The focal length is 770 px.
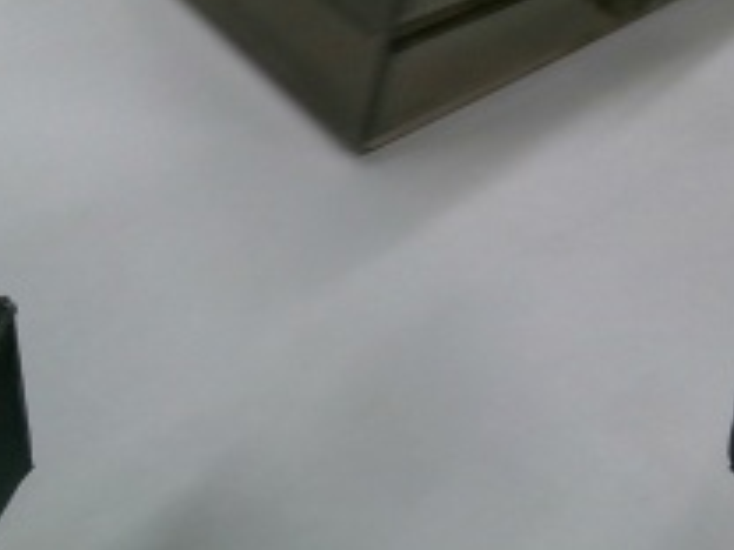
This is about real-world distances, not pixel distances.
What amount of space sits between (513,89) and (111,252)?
130mm

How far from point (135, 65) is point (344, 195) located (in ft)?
0.23

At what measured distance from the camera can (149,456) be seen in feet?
0.46

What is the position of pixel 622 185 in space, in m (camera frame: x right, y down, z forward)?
(0.069, -0.025, 0.216)

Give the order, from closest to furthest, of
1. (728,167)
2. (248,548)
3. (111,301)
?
(248,548) → (111,301) → (728,167)

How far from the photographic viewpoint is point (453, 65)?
20.0 cm

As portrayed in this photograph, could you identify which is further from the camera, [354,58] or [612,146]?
[612,146]

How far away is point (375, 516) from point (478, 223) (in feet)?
0.27

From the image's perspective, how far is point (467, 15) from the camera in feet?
0.62

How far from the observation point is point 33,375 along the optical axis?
0.474 ft

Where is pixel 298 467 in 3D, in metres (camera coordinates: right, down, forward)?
(-0.013, 0.037, 0.146)

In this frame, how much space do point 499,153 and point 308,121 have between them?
0.05 metres

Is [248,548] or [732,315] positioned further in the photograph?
[732,315]

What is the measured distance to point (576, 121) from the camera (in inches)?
9.03

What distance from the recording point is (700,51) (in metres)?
0.27

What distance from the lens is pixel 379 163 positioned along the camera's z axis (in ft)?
0.66

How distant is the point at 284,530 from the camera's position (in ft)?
0.45

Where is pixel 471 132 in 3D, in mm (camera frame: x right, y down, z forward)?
(28, -40, 217)

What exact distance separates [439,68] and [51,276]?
0.351 feet

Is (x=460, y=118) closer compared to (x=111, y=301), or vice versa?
(x=111, y=301)

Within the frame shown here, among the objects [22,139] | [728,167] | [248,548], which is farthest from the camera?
[728,167]

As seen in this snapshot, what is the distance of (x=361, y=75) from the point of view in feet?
0.60

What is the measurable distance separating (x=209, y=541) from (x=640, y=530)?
0.08 metres
